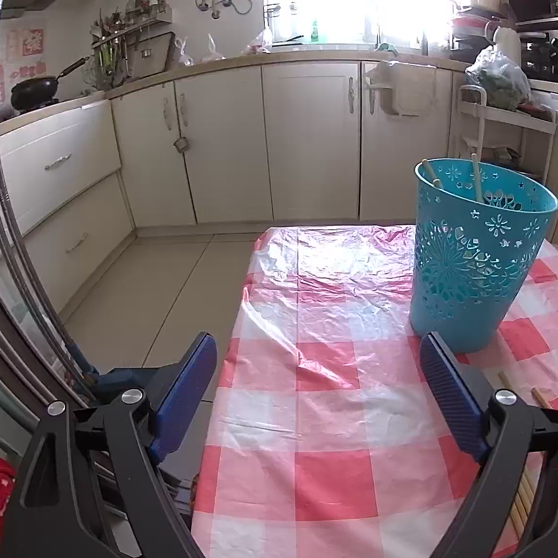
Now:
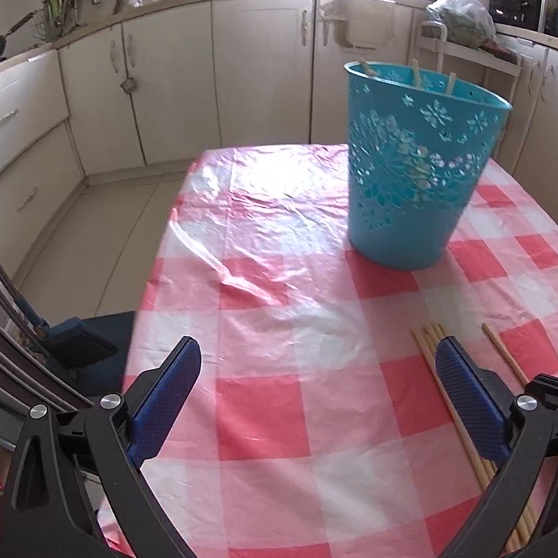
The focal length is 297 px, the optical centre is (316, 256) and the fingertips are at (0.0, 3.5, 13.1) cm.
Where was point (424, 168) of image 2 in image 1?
[484, 271]
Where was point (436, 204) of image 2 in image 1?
[492, 298]
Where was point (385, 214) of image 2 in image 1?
[448, 308]
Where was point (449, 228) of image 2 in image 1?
[502, 315]
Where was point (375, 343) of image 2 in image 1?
[434, 422]
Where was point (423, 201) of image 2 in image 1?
[482, 297]
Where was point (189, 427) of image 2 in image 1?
[269, 493]
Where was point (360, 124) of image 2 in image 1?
[430, 230]
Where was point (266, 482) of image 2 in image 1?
[338, 538]
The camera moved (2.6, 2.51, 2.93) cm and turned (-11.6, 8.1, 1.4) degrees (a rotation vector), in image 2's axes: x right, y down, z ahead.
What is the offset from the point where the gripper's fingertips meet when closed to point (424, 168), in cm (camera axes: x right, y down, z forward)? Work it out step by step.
Match in image 1: (484, 271)
Lens distortion: too large to triangulate
Depth ≈ 18.2 cm
Right of the camera ≈ 7.2 cm
Down from the camera ≈ -5.9 cm
Offset = (right, down, depth) - fingertips = (7.2, -5.9, 18.2) - (0.0, 3.5, 13.1) = (7.2, -9.4, 5.1) cm
If I closed now, would that point be between the fingertips? no
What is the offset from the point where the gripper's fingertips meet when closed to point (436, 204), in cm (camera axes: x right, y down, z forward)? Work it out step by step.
Match in image 1: (492, 298)
Lens distortion: too large to triangulate
Depth ≈ 20.2 cm
Right of the camera ≈ 8.7 cm
Down from the camera ≈ -3.8 cm
Offset = (right, down, depth) - fingertips = (8.7, -3.8, 20.2) - (0.0, 3.5, 13.1) = (8.7, -7.3, 7.1) cm
If I closed now, would that point be between the fingertips? no
